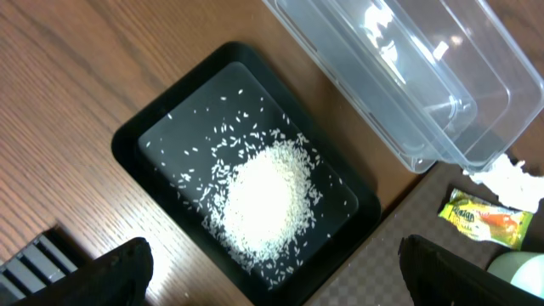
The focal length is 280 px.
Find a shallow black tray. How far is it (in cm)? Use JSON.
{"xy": [172, 124], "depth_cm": 32.6}
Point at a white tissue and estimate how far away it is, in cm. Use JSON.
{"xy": [518, 187], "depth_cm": 38.3}
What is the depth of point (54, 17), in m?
0.31
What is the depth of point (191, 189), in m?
0.33
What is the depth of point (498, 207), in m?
0.38
